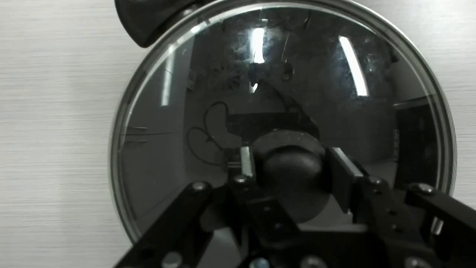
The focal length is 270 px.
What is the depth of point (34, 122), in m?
0.321
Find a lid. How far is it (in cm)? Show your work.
Pixel: (270, 67)
Edges: (113, 130), (436, 81)
Span in the image = √((436 - 113)² + (130 - 81)²) = 327 px
Physical span ≈ 23.1 cm
Distance from the camera = focal length × physical span / span in the image = 270 × 23.1 / 327 = 19.1 cm
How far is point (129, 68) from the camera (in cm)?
31.0
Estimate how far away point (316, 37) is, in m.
0.187
